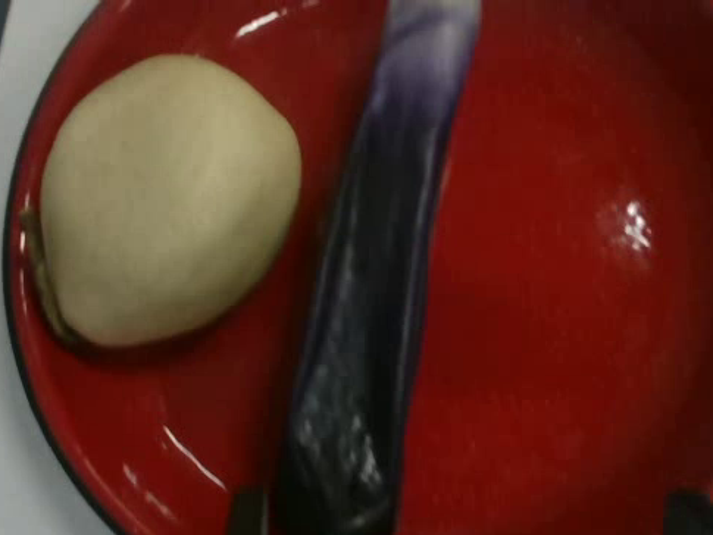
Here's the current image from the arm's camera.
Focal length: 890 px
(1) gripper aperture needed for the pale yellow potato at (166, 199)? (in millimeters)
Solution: 72 mm.
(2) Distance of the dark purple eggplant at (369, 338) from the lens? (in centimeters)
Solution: 25.8 cm.
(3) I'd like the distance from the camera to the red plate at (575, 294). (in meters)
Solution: 0.288 m.
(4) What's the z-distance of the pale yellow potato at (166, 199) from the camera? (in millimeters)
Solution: 248 mm.
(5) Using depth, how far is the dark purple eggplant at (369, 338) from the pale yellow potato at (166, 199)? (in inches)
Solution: 2.7 in.
